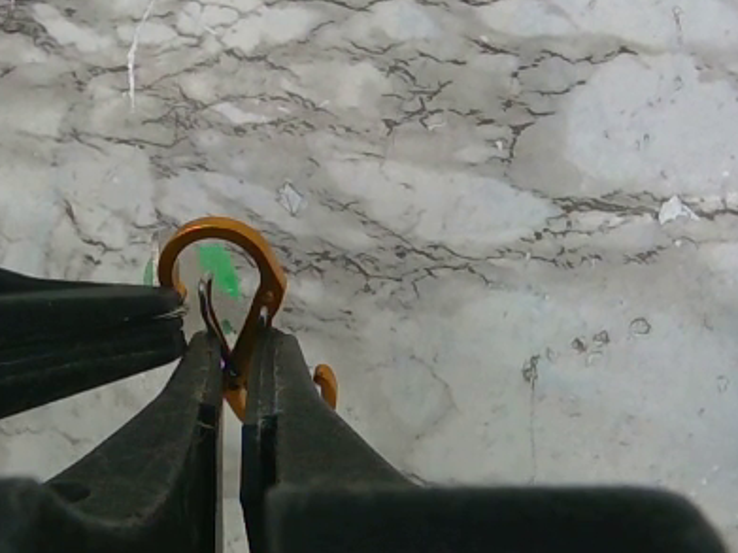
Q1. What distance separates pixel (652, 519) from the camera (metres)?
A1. 0.035 metres.

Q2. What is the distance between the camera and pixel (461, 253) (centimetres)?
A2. 25.3 centimetres.

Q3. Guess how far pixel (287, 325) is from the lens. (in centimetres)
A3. 26.6 centimetres.

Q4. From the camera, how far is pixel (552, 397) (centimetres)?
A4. 25.1 centimetres.

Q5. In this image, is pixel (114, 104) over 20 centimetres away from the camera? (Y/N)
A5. Y.

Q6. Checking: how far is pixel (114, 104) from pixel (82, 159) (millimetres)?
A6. 25 millimetres.

